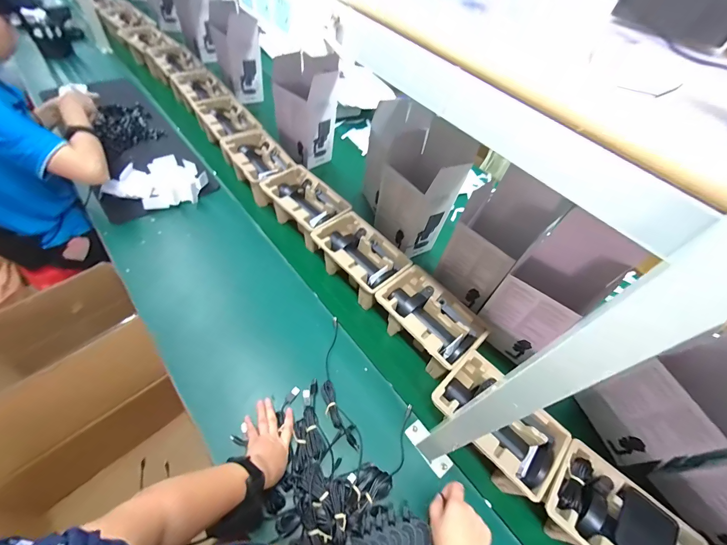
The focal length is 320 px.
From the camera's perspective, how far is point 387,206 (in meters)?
0.876

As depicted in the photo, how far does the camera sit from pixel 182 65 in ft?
4.075

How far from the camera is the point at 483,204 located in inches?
29.82

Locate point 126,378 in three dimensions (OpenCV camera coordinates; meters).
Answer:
(-0.577, 0.259, 0.794)

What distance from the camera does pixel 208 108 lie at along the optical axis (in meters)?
1.052

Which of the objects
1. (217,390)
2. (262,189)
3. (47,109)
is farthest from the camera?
(47,109)

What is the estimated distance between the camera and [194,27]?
1346 mm

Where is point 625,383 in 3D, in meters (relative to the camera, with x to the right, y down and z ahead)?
(0.508, 0.215, 0.627)

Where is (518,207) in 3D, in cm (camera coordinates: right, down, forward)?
(34.7, -14.6, 72.0)

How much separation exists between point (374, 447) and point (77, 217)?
3.501 feet

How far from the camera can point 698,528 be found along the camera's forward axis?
23.17 inches

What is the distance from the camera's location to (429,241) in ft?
2.997

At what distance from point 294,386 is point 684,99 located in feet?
2.233

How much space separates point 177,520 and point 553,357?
42.1 cm

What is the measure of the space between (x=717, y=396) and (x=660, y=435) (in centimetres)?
16.1

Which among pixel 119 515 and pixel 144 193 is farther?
pixel 144 193

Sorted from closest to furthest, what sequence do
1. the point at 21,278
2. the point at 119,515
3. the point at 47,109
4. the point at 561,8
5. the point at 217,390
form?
the point at 119,515 < the point at 561,8 < the point at 217,390 < the point at 47,109 < the point at 21,278

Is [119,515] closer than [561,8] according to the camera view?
Yes

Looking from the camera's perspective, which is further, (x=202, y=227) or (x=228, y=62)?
(x=228, y=62)

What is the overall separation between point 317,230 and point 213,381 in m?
0.404

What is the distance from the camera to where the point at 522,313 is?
2.149ft

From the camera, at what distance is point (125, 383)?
796 millimetres

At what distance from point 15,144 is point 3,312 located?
16.98 inches
